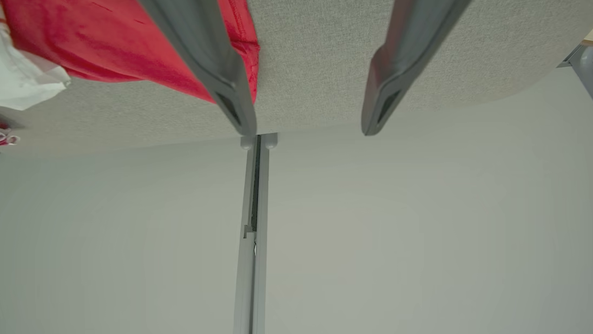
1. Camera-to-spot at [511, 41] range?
11.5 in
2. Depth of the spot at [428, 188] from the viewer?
27.1 in
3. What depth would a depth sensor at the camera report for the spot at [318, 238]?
27.4 in
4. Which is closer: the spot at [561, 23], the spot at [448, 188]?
the spot at [561, 23]
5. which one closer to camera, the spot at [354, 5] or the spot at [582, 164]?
the spot at [354, 5]
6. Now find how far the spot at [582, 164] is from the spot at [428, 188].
15.6 in
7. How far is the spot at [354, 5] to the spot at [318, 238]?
22.4 in
